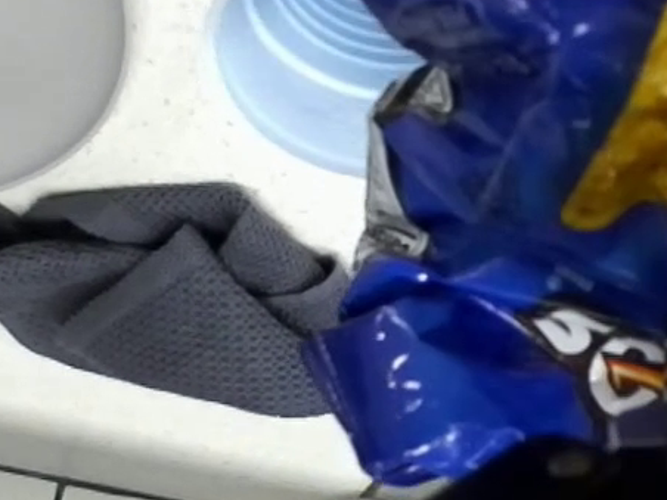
(1) Which has more distance from the camera: the blue bag @ (574, 180) or the point at (80, 279)?
A. the point at (80, 279)
B. the blue bag @ (574, 180)
Solution: A. the point at (80, 279)
(2) Which object has the greater depth, the point at (626, 298) or the point at (58, 214)?
A. the point at (626, 298)
B. the point at (58, 214)
Solution: B. the point at (58, 214)
(3) Out of the point at (309, 121) and the point at (536, 207), which one is the farther away?
A. the point at (536, 207)
B. the point at (309, 121)
Solution: B. the point at (309, 121)
(4) Distance of the point at (505, 370) from the lens?
A. 10.3 centimetres
B. 15.3 centimetres
Solution: B. 15.3 centimetres
(5) The point at (620, 291) is how far from the camera?
A. 32.3 centimetres
B. 21.9 centimetres
C. 14.8 centimetres
D. 47.8 centimetres
Solution: C. 14.8 centimetres
